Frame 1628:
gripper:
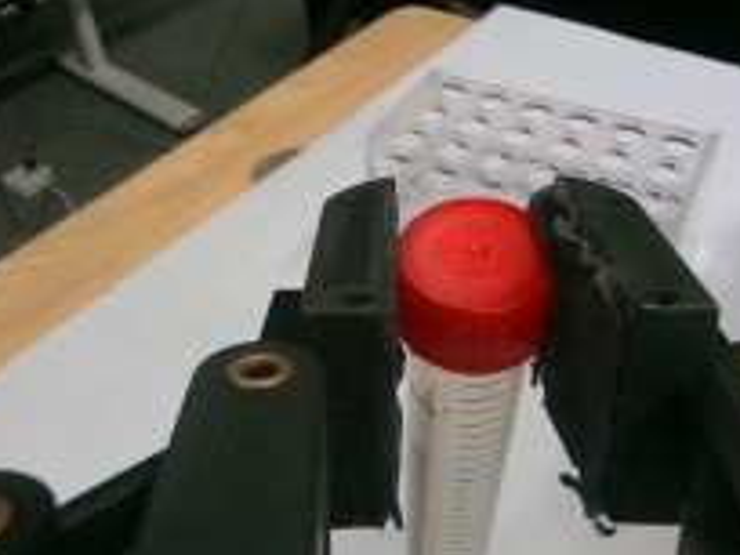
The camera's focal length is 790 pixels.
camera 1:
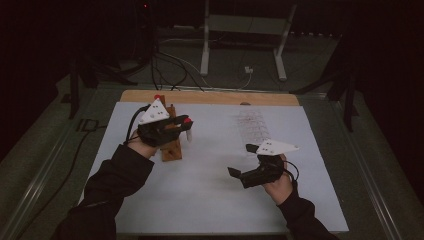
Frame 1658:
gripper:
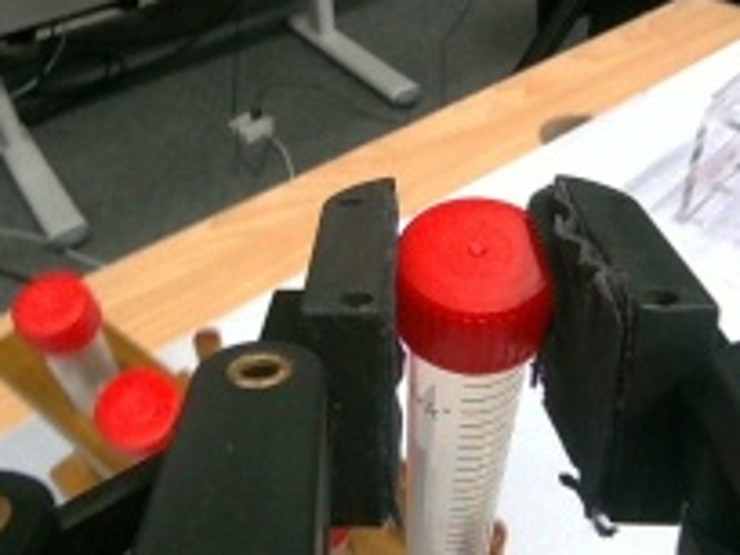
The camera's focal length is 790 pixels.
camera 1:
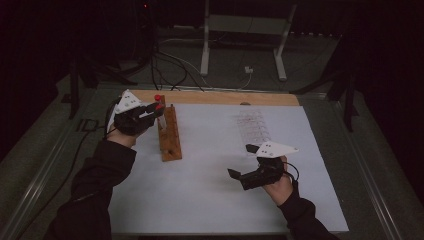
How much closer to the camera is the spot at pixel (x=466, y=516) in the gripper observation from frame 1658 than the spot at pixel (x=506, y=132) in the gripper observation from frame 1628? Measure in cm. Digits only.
26.2
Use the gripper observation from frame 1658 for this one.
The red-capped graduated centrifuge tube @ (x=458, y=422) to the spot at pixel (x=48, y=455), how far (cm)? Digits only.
29.2
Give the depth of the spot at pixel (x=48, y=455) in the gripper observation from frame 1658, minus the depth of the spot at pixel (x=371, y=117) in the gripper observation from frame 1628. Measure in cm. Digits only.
-18.5
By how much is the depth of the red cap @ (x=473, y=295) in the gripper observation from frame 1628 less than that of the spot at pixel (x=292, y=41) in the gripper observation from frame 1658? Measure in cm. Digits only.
185.9
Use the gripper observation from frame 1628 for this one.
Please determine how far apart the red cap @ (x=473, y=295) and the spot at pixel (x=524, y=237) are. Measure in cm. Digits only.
1.1
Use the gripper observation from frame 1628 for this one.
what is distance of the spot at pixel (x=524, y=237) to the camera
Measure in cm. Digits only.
9.1
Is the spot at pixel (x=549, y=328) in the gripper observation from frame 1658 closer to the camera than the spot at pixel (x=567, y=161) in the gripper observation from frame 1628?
yes
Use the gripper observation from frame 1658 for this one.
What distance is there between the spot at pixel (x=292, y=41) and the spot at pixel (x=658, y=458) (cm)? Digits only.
197.5
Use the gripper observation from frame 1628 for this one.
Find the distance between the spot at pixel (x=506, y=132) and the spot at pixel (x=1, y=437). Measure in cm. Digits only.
27.5
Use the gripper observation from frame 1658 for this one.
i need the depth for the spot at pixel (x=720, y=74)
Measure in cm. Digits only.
53.0
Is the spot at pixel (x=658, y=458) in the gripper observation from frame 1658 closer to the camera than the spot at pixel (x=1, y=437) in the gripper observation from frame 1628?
yes
